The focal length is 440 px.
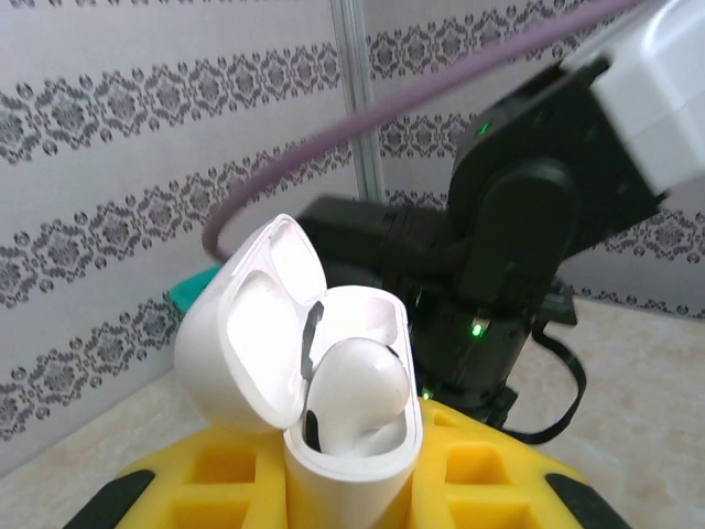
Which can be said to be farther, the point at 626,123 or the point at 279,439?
the point at 626,123

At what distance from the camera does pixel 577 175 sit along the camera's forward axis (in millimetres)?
152

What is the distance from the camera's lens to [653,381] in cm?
43.8

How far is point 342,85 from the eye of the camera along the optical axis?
0.753 metres

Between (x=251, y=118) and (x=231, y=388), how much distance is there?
2.076 feet

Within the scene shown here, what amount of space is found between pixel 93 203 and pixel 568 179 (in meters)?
0.502

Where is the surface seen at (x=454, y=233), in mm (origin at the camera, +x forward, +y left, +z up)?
(180, -45, 15)

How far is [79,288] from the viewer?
493mm

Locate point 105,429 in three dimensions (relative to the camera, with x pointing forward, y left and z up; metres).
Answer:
(0.504, 0.282, -0.189)

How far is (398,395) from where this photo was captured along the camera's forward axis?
0.064 meters

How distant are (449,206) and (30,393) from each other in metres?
0.517

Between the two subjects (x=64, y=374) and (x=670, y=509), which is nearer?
(x=670, y=509)

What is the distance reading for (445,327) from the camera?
0.662 ft

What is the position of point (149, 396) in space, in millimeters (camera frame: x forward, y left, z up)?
(547, 249, -162)

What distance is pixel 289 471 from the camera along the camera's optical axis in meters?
0.063

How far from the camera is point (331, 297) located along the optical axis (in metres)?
0.101

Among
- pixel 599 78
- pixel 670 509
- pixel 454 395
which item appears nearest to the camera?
pixel 599 78

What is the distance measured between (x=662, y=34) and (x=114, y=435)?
0.575 meters

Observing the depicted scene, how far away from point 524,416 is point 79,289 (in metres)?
0.502

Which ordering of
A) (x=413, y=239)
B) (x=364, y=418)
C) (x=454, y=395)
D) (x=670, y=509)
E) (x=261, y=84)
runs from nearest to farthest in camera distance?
(x=364, y=418), (x=413, y=239), (x=454, y=395), (x=670, y=509), (x=261, y=84)

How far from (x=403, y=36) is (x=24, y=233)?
1.918 feet

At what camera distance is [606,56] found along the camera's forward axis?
0.463ft

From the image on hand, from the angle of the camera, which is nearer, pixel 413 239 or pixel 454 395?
pixel 413 239
